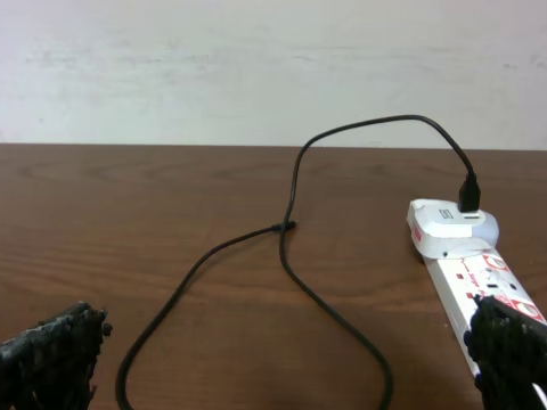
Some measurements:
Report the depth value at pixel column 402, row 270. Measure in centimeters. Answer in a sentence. Pixel column 402, row 270 appears at a camera distance of 34.7 centimeters.
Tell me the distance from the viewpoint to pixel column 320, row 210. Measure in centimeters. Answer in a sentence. Measured from the camera, pixel column 320, row 210 is 44.0 centimeters away.
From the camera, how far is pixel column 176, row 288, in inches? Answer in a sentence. From where the picture was taken, pixel column 176, row 288 is about 13.5 inches away.
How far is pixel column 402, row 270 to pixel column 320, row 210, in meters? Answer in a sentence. The vector from pixel column 402, row 270 to pixel column 320, row 210 has a length of 0.127 meters.
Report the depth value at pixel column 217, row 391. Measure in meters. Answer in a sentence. Pixel column 217, row 391 lies at roughly 0.256 meters from the camera.
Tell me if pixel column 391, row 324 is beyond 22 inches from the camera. No
